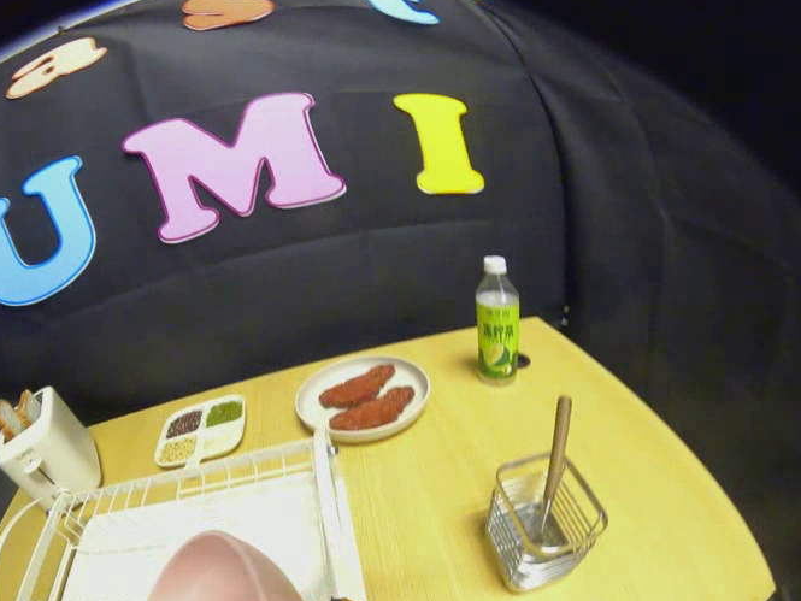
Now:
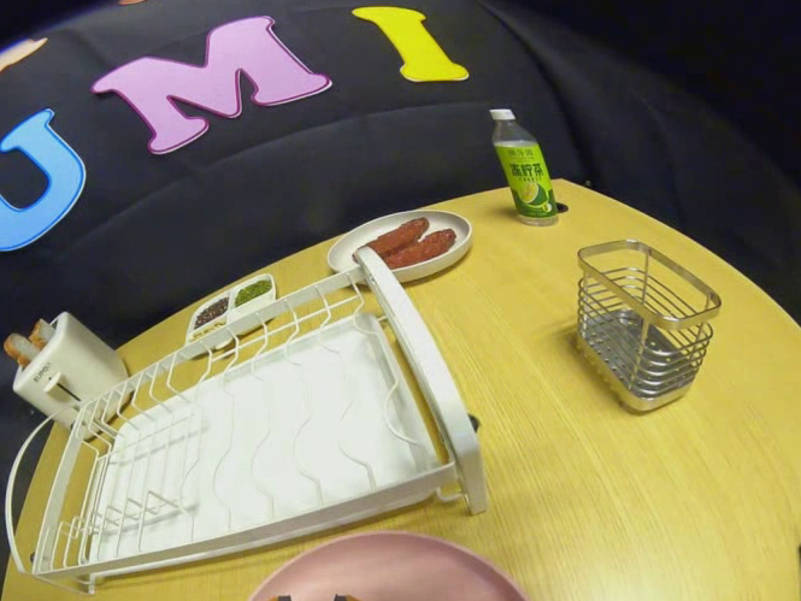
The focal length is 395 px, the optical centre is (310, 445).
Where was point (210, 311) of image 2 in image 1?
[183, 421]
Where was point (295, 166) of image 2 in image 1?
[289, 287]
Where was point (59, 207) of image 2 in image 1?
[63, 275]
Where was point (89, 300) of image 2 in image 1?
[74, 375]
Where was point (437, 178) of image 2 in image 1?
[420, 304]
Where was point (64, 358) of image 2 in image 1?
[46, 445]
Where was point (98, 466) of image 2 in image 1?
[68, 554]
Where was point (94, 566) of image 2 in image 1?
out of view
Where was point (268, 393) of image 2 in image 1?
[220, 525]
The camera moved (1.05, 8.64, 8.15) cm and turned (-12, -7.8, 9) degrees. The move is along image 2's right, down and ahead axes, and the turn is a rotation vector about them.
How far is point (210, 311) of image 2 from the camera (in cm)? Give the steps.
Same point in image 1: (183, 421)
Lens distortion: too large to triangulate
Estimated depth ≈ 57.4 cm
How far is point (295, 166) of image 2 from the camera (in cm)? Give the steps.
Same point in image 1: (289, 287)
Lens distortion: too large to triangulate
Estimated depth ≈ 51.9 cm
